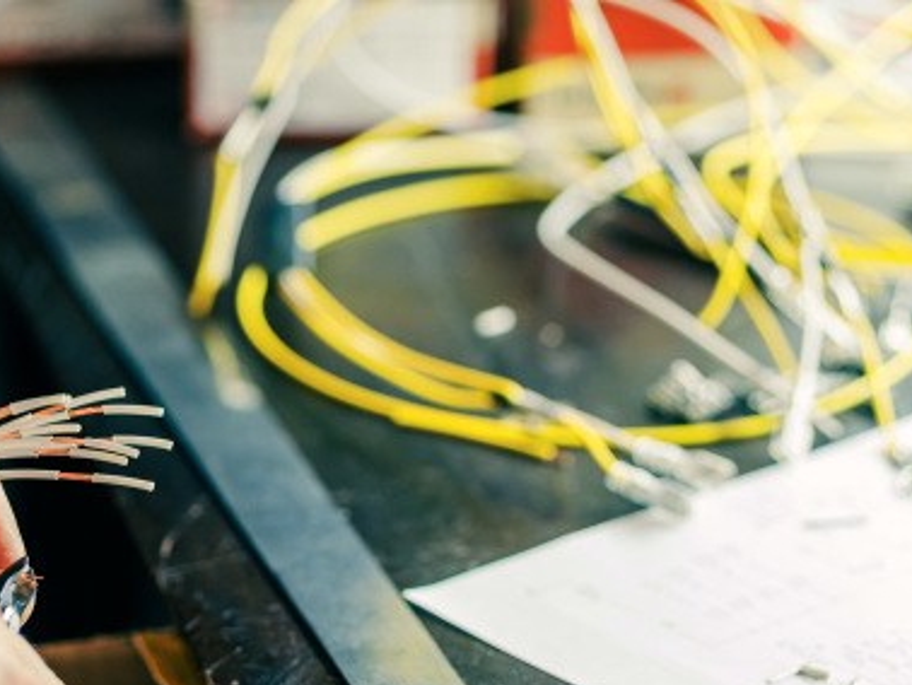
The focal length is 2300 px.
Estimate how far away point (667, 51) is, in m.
1.264
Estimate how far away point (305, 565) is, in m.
0.861
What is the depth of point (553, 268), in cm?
111.4
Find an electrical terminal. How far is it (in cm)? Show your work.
Location: (681, 461)
Edges: (626, 447), (732, 476)
Size in the image = √((732 - 626)² + (476 - 447)²) = 110 px
True size ≈ 4.4 cm
Depth = focal length × true size / size in the image = 2300 × 4.4 / 110 = 92.0 cm
